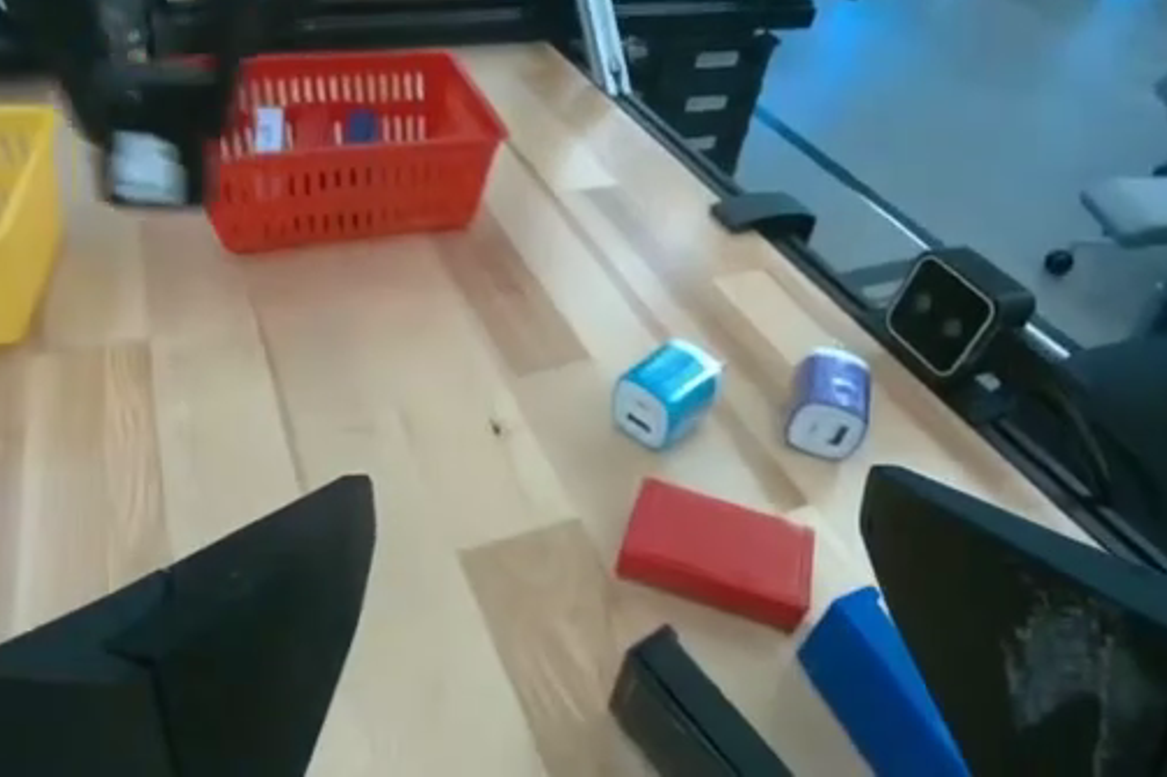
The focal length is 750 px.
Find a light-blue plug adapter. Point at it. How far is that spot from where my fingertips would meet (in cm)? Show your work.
Where the fingertips would meet: pixel (629, 498), depth ≈ 11.0 cm
Light-blue plug adapter: pixel (669, 390), depth ≈ 28.6 cm
Forward = object depth - fingertip depth = 28.6 - 11.0 = 17.6 cm
Right of the fingertips ≈ 3.2 cm
Down from the fingertips ≈ -1.0 cm
Distance = √(forward² + right² + down²) = √(17.6² + 3.2² + (-1.0)²) = 17.9 cm
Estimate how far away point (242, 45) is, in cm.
22.2
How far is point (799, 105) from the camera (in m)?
2.62
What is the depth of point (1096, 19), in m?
3.51
